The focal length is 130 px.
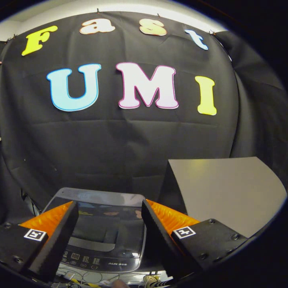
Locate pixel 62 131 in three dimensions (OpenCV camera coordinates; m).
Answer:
(-0.450, -0.088, 0.629)

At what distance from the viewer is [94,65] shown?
56.3 centimetres

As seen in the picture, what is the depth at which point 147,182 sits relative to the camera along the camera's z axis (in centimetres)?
83.8

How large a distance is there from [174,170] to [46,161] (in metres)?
0.773

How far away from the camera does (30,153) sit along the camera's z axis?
0.614m

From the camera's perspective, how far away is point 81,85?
58.1 cm

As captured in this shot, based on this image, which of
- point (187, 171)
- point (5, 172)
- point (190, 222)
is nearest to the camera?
point (190, 222)

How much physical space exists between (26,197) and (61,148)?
622mm

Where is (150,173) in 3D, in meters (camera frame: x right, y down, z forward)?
(0.045, 0.215, 0.820)

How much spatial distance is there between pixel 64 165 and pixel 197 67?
1.152m

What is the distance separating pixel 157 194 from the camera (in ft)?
2.917

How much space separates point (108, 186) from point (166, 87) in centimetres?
79.1

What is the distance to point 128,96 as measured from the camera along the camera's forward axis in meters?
0.659

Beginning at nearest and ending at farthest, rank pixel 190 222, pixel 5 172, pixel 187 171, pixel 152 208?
pixel 190 222
pixel 152 208
pixel 187 171
pixel 5 172

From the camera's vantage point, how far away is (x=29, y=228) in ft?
0.165

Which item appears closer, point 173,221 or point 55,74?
point 173,221

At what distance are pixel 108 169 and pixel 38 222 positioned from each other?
713 mm

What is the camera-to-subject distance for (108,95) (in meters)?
0.635

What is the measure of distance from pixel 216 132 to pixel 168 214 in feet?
2.909

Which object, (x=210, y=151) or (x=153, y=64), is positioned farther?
(x=210, y=151)

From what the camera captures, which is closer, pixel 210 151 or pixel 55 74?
pixel 55 74

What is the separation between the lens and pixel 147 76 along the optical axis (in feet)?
2.122

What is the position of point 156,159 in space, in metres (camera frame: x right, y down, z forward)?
(0.080, 0.106, 0.798)
